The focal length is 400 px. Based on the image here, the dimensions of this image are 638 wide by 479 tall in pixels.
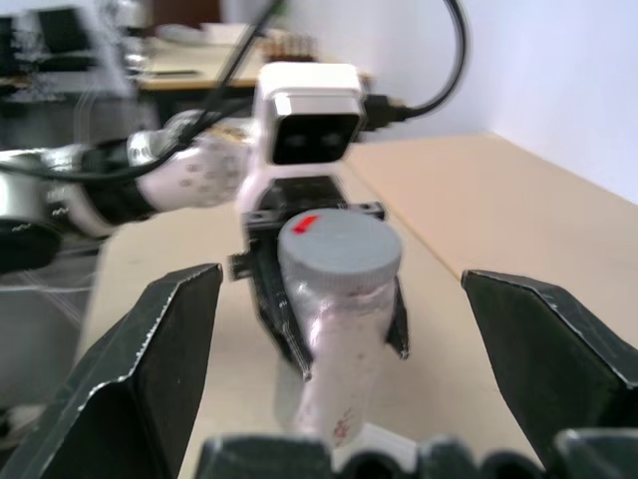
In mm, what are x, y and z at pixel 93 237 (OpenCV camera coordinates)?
(-159, -1, 284)

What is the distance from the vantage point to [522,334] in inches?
3.06

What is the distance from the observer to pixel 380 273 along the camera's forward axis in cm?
14.1

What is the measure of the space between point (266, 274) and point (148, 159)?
129 millimetres

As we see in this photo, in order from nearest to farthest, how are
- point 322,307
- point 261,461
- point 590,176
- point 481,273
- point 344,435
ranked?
point 261,461 → point 481,273 → point 322,307 → point 344,435 → point 590,176

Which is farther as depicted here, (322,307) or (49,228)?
(49,228)

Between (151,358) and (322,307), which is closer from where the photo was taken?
(151,358)

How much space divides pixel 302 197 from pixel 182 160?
102 mm

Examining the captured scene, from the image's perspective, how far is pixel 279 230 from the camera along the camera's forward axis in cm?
19.3

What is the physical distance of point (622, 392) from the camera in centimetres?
5.9

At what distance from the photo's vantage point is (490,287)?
0.090 m

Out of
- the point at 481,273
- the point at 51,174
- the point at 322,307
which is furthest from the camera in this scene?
the point at 51,174

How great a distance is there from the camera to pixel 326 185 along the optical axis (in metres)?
0.211

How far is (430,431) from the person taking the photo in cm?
28.8

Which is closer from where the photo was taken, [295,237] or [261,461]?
[261,461]

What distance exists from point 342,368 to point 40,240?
22.4 centimetres

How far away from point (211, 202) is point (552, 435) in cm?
24.8

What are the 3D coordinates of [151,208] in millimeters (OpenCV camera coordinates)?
(-113, -21, 274)

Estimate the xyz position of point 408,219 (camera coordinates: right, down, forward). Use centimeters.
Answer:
(13.2, -2.7, 55.4)

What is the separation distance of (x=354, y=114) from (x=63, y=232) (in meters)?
0.219

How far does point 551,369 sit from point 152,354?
0.068 meters

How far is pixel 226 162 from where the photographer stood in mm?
265

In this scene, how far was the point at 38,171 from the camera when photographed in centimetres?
24.9
